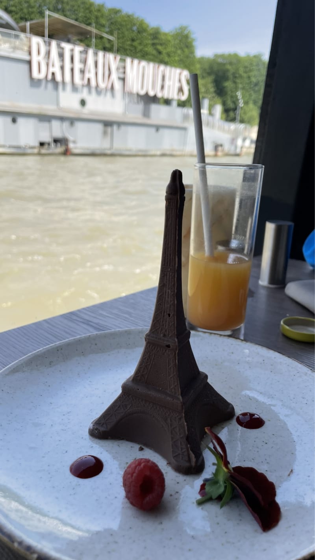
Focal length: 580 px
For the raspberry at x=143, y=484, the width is 1.9 cm.
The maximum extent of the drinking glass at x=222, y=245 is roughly 12.4 cm.
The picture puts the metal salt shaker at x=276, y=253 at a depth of 57.1 cm.
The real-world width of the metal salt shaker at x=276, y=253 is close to 2.7 cm.
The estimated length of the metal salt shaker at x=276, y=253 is 6.7 cm.
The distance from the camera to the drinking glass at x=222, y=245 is 43.9 cm.
